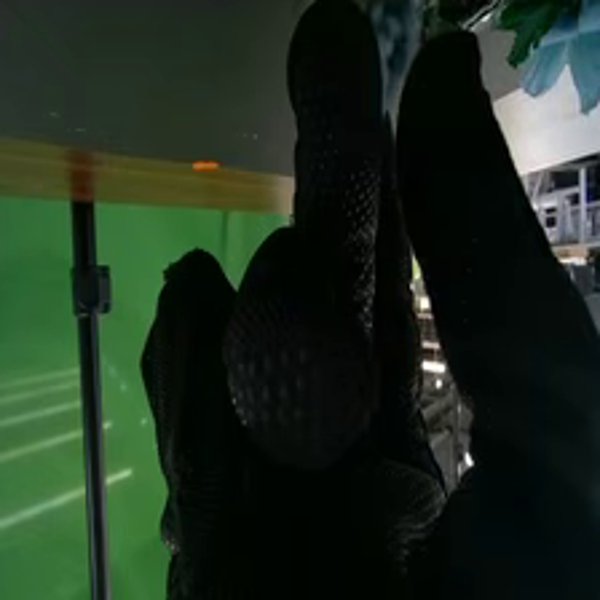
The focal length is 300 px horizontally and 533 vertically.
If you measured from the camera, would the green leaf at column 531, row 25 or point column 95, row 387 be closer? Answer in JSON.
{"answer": "green leaf at column 531, row 25"}

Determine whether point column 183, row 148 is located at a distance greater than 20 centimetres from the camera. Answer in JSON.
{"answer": true}

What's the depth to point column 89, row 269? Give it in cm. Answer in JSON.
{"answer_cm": 32.0}

